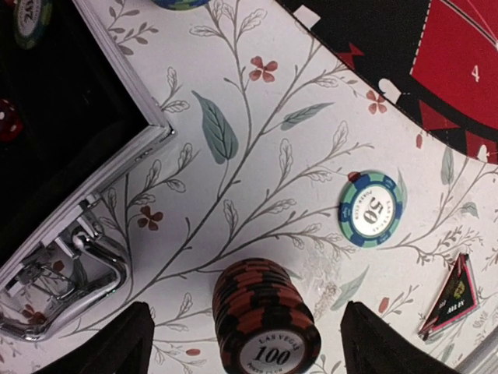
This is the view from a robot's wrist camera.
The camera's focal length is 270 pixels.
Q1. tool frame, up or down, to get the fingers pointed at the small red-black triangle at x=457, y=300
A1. Down

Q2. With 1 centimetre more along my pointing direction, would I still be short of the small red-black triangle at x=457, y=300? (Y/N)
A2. Y

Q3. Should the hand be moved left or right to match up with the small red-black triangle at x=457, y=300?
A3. Right

